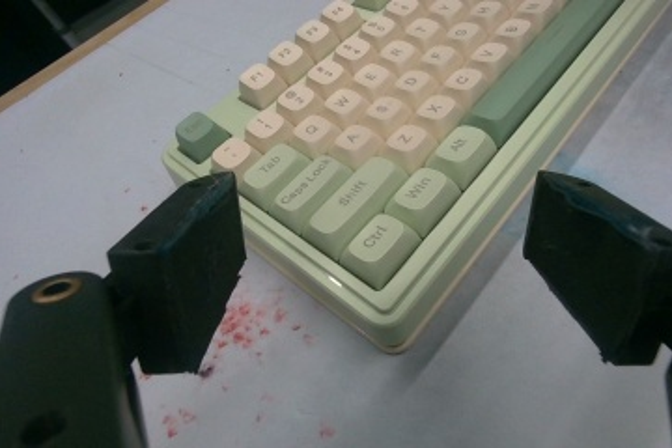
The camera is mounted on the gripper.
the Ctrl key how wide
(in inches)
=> 0.8 in
